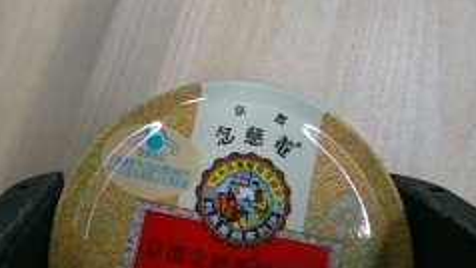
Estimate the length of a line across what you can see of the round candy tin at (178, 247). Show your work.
Physical size: about 6.1 cm
Opposite edges: (53, 247), (409, 247)
Size in the image = 409 - 53 = 356 px
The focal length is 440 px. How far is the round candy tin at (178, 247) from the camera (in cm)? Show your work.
Depth = focal length * physical size / size in the image = 440 * 6.1 / 356 = 7.5 cm
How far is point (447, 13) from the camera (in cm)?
11.5
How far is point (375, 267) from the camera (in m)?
0.072
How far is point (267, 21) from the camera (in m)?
0.115
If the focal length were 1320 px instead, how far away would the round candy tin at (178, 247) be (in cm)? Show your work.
Depth = focal length * physical size / size in the image = 1320 * 6.1 / 356 = 22.6 cm
